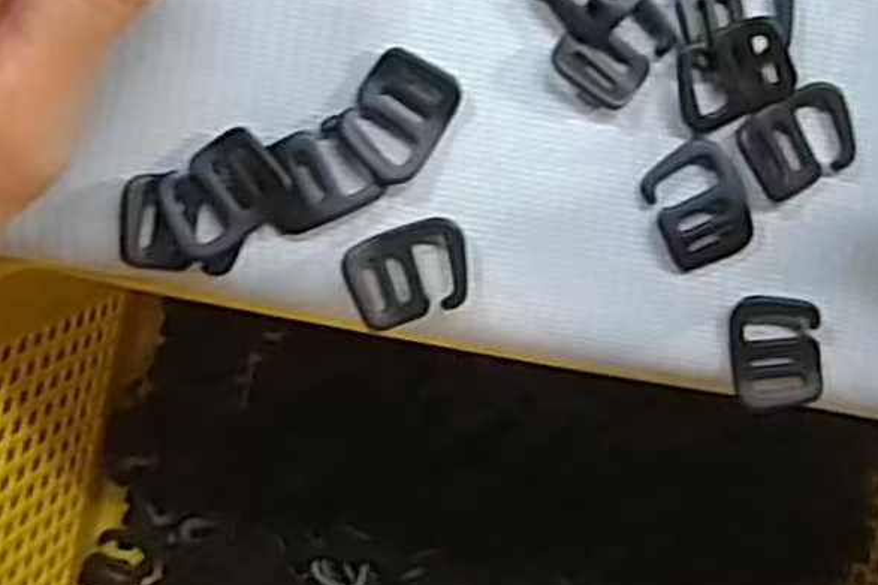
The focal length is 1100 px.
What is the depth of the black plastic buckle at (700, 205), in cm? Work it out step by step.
Endpoints: (675, 148), (726, 260)
Physical size ≈ 2.4 cm
Size in pixels = √((726 − 675)² + (260 − 148)²) = 123 px
Distance from the camera = focal length × physical size ÷ size in pixels = 1100 × 2.4 ÷ 123 = 21.5 cm
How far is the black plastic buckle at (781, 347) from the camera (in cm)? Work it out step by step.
Endpoints: (772, 296), (772, 411)
Physical size ≈ 2.3 cm
Size in pixels = 411 − 296 = 115 px
Distance from the camera = focal length × physical size ÷ size in pixels = 1100 × 2.3 ÷ 115 = 22.0 cm
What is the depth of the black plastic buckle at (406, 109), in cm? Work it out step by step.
Endpoints: (443, 70), (375, 182)
Physical size ≈ 2.5 cm
Size in pixels = √((443 − 375)² + (182 − 70)²) = 131 px
Distance from the camera = focal length × physical size ÷ size in pixels = 1100 × 2.5 ÷ 131 = 21.0 cm
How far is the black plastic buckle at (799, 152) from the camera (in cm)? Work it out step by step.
Endpoints: (747, 168), (850, 111)
Physical size ≈ 2.3 cm
Size in pixels = √((850 − 747)² + (168 − 111)²) = 118 px
Distance from the camera = focal length × physical size ÷ size in pixels = 1100 × 2.3 ÷ 118 = 21.4 cm
